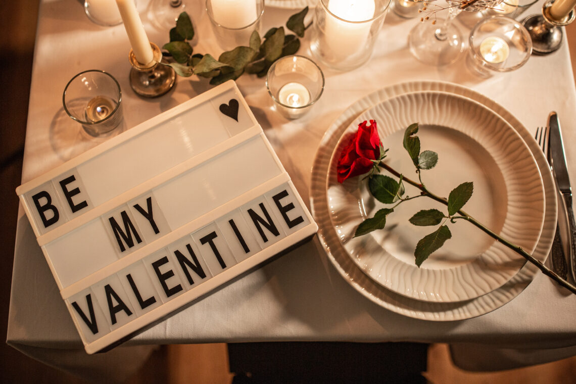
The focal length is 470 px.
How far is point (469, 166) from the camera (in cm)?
54.8
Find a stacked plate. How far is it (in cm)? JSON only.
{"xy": [460, 161], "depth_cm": 55.0}
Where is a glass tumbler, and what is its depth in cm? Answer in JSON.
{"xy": [498, 46], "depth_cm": 60.0}
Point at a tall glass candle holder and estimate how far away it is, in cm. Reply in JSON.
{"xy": [294, 85], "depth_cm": 59.3}
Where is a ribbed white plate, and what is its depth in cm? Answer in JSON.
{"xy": [378, 288], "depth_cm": 52.1}
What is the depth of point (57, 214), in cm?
48.4
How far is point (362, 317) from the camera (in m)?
0.544
